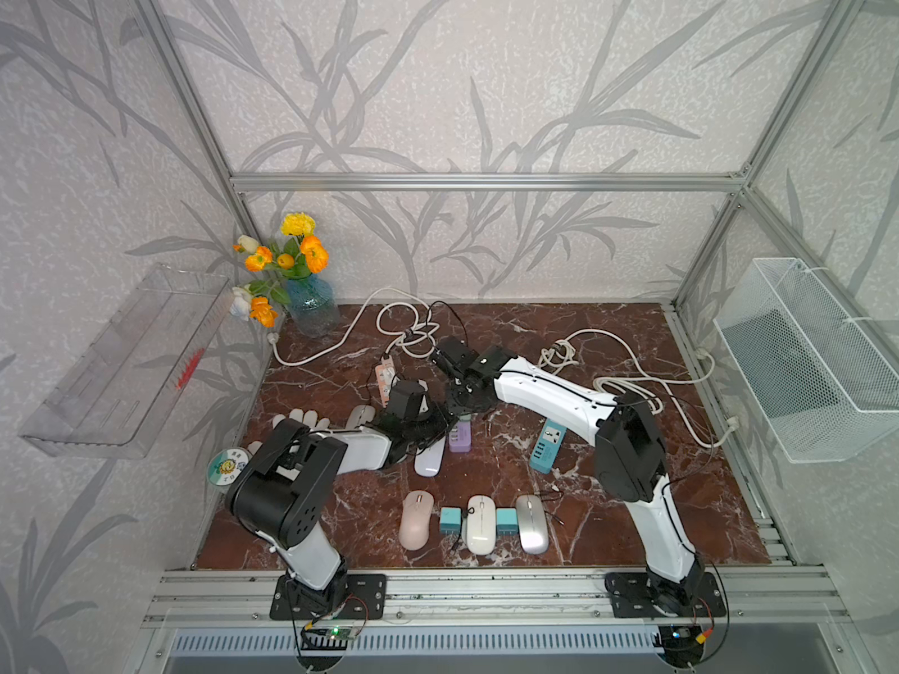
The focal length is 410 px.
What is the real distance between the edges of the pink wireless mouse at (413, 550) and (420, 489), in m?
0.112
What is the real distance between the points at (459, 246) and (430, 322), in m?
0.227
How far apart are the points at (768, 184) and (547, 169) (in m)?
0.487
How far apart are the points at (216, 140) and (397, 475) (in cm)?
81.7
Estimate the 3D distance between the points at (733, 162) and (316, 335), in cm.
111.7
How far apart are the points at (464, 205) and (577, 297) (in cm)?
47.2
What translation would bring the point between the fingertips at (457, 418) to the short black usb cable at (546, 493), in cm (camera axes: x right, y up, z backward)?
19.0, -14.4, 7.1
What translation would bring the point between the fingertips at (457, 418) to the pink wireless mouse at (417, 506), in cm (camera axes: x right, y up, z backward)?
-7.7, -15.3, 11.7
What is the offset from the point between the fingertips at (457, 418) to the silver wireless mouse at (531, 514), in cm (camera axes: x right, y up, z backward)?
15.2, -16.8, 11.8
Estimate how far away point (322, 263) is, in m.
0.839
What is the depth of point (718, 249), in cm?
108.4
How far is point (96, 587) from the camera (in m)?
0.641
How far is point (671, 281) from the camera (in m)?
1.221
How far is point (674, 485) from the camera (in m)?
0.889
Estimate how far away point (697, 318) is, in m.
1.206
